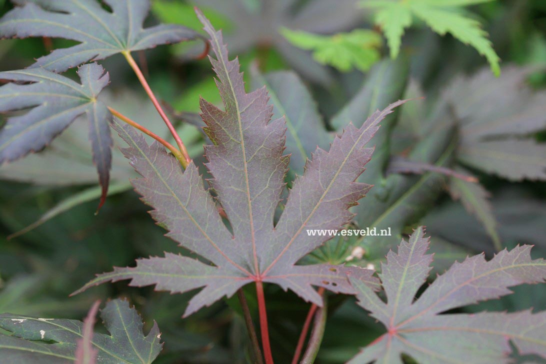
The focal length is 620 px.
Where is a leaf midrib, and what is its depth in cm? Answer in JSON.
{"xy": [244, 155], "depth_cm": 15.4}
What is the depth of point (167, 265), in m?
0.14
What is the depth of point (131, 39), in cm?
17.7
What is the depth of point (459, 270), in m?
0.14
